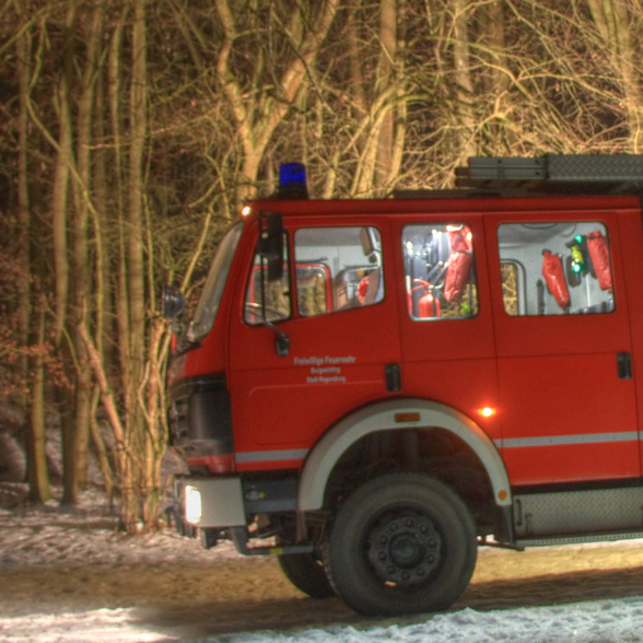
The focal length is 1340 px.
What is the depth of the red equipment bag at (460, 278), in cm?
885.2
